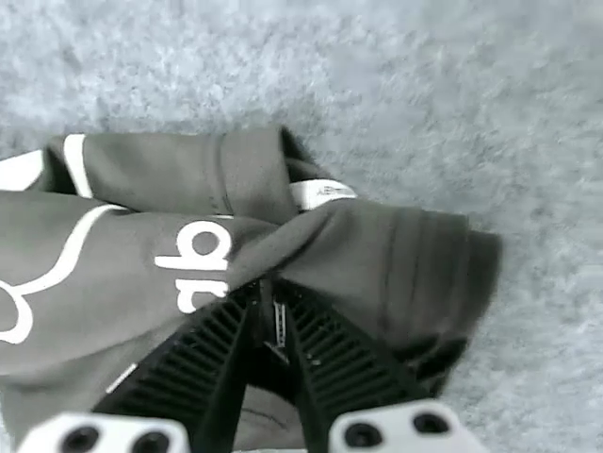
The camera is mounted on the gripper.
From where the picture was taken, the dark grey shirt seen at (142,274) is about 5.0 inches away.
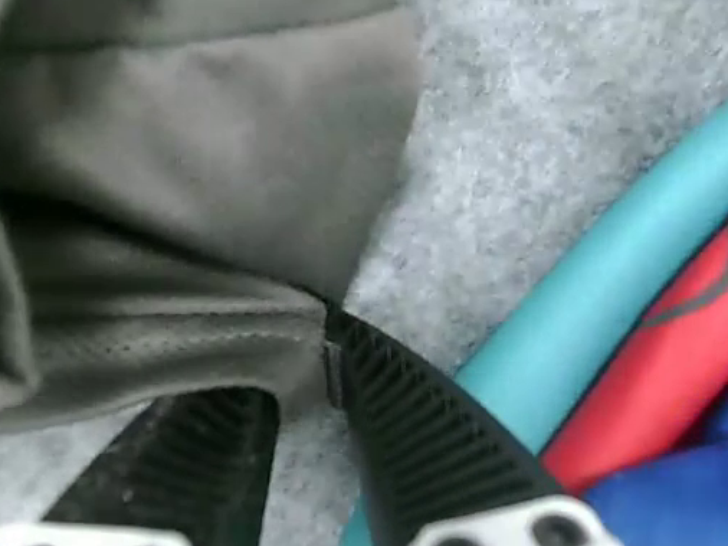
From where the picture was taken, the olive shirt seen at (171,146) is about 4.0 inches away.
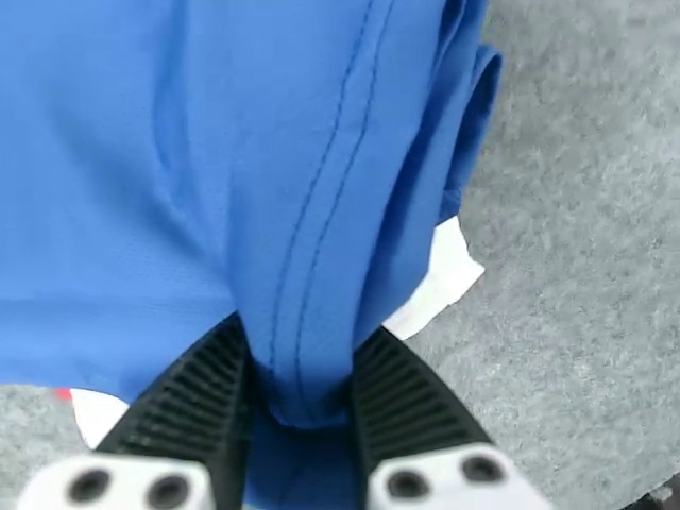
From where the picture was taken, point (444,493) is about 2.9 inches away.
